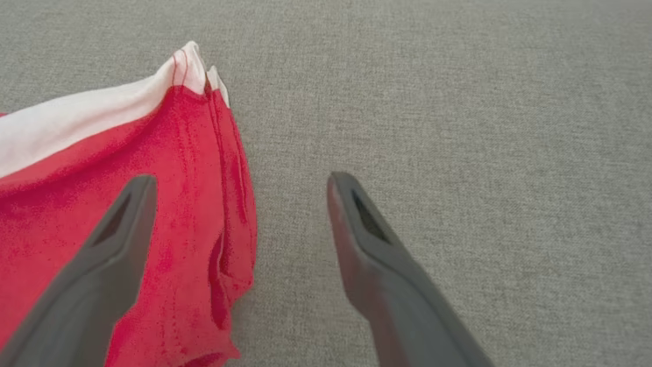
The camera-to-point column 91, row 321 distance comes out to 2.6 in.
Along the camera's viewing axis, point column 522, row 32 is 9.7 in out.
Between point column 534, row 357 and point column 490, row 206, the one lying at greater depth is point column 490, row 206.
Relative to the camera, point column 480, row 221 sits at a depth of 7.4 in.
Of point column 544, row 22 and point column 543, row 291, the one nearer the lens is point column 543, row 291.
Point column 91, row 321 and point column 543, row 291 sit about 6.4 in from each other.
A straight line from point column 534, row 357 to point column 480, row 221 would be 2.1 in long.
